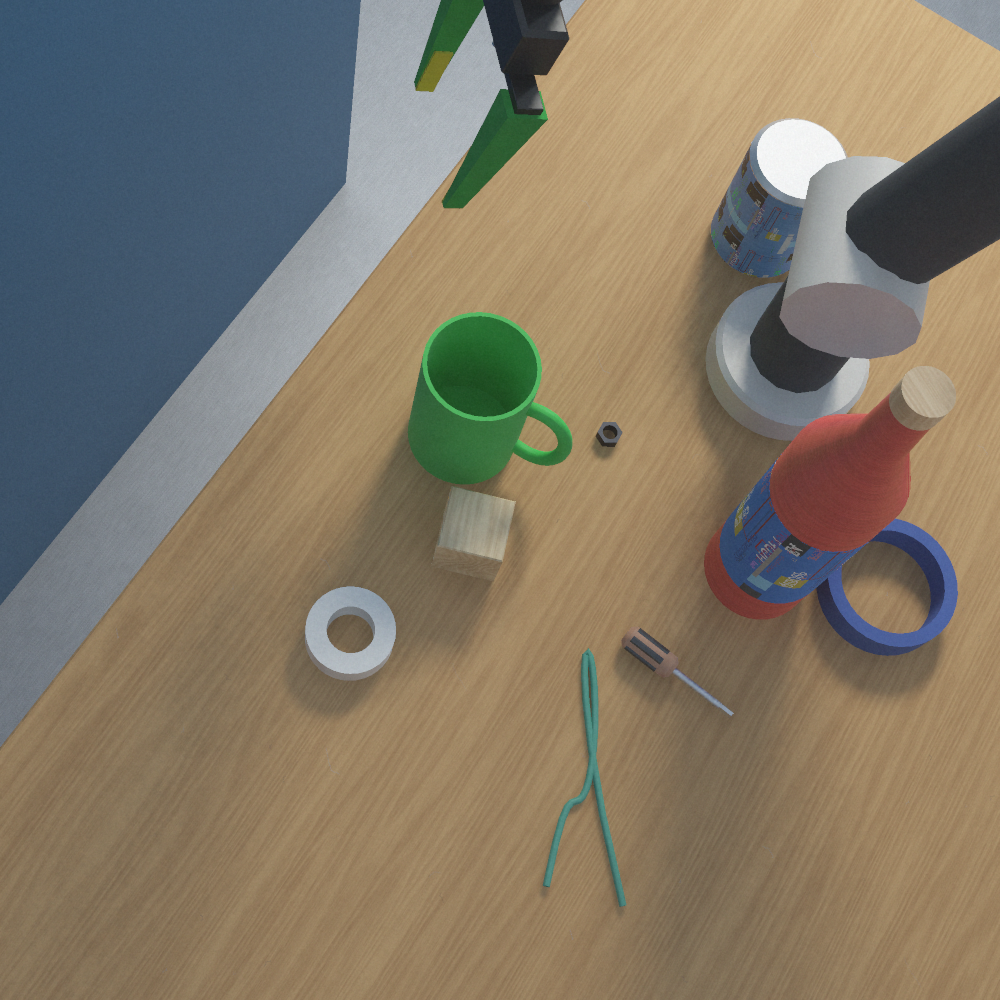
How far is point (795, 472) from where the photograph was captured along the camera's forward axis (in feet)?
2.864

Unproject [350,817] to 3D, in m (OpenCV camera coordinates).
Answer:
(-0.096, 0.204, 0.954)

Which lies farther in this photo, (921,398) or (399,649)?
(399,649)

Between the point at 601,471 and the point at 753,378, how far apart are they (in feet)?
0.423

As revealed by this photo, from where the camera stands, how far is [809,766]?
39.75 inches

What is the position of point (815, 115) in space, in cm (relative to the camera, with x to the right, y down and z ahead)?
(25.6, -31.2, 120.4)

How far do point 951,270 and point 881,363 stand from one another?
108mm

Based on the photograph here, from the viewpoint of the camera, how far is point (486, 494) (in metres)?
0.999

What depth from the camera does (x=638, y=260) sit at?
1132mm

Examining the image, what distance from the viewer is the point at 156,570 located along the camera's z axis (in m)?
0.993

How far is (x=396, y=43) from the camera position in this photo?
215.7 centimetres

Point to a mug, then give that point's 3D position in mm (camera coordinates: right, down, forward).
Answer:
(481, 384), at (-13, -83, 1062)

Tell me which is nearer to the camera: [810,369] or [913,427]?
[913,427]

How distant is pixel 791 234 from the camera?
42.41 inches

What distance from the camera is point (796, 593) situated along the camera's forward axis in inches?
38.78

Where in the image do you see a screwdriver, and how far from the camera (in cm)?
[663, 662], 100.3 cm

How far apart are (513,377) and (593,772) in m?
0.273

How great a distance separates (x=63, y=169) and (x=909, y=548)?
78.3 centimetres

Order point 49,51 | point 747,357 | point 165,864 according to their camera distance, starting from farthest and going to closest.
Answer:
1. point 49,51
2. point 747,357
3. point 165,864
